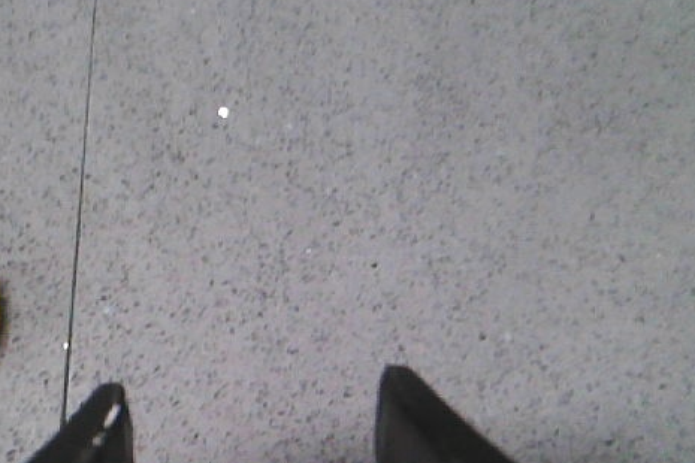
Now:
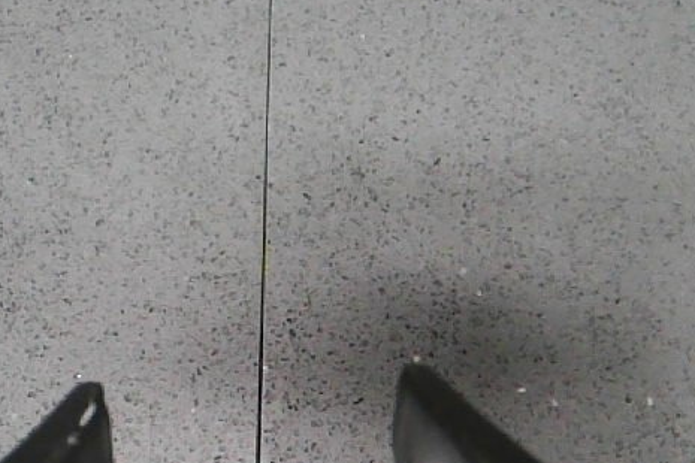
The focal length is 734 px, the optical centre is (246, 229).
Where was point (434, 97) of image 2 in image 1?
[251, 88]
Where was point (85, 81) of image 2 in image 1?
out of view
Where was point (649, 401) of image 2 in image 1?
[505, 335]
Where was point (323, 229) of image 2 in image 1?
[141, 207]
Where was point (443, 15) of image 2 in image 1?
[257, 25]
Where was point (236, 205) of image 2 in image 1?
[50, 195]
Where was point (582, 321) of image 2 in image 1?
[420, 265]
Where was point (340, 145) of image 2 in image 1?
[159, 134]
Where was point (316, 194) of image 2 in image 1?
[134, 178]
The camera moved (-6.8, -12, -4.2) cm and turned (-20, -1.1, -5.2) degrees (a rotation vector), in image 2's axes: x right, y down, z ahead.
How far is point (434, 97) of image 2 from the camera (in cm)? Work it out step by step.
Same point in image 1: (251, 88)
Lens distortion: small
Corrected for the turn = (251, 88) rotated by (20, 1.1, 5.2) degrees = (294, -208)
Shift in y = -208 - 97 = -305 px
Pixels from centre = -208 - 229 = -437 px
Depth = (focal length * move down - pixels from centre * move ahead) / shift = (734 * (-12) - (-437) * (-4.2)) / (-305) = (-8808 - 1835.4) / (-305) = -10643.4 / (-305) = 34.9 cm
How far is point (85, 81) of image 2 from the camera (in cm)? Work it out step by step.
Same point in image 1: out of view, so can't triangulate
Depth by eye ~ 35.6 cm
